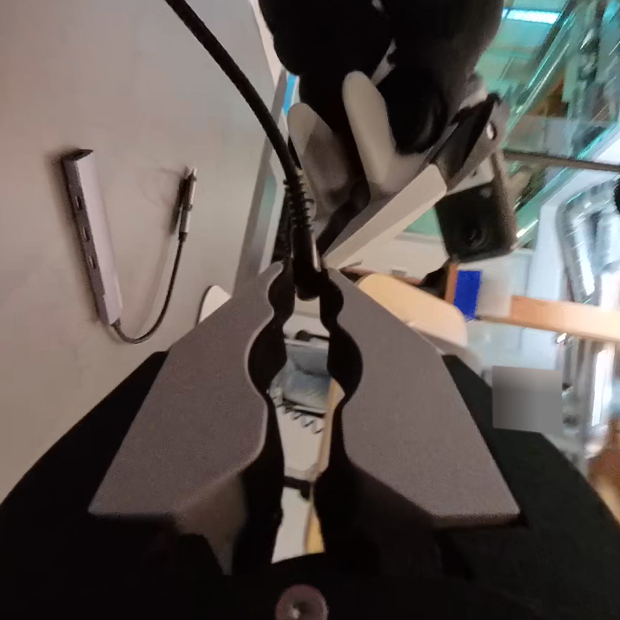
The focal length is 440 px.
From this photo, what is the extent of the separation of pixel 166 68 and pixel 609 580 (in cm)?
35.8

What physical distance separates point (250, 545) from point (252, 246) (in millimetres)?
401

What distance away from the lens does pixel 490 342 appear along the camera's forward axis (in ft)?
13.56

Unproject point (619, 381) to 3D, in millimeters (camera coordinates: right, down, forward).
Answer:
(2164, 496, 3086)

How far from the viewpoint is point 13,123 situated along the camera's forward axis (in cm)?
19.2

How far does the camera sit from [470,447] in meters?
0.07

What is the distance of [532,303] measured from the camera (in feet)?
9.25

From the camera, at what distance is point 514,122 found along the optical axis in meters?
4.72

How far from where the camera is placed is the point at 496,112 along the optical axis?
194 millimetres

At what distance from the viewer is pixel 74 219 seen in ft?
0.80

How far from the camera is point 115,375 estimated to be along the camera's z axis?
0.32 meters

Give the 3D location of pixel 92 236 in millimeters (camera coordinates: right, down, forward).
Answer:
(-124, -42, 247)

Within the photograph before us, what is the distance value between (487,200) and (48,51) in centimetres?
24.3

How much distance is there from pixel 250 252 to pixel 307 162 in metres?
0.44

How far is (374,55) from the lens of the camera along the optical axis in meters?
0.19

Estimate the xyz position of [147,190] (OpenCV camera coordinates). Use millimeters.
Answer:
(-118, -87, 315)
